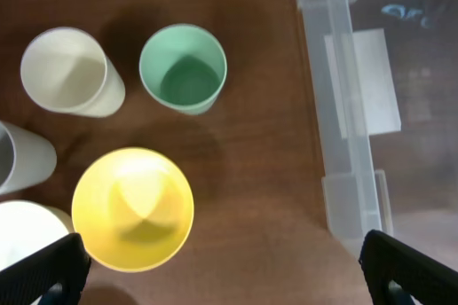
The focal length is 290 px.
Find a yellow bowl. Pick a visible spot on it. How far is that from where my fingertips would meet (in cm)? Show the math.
Where the fingertips would meet: at (224, 248), depth ≈ 9.5 cm
Yellow bowl: at (132, 199), depth ≈ 32.7 cm
Forward = object depth - fingertip depth = 32.7 - 9.5 = 23.2 cm
Right of the fingertips ≈ -10.6 cm
Down from the fingertips ≈ 2.7 cm
Total distance = √(forward² + right² + down²) = √(23.2² + (-10.6)² + 2.7²) = 25.6 cm
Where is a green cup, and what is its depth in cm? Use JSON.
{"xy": [182, 58], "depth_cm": 31.6}
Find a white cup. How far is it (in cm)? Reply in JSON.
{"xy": [73, 83], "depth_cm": 31.8}
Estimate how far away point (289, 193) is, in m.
0.331
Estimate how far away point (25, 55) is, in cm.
25.3
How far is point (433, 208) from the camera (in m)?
0.330
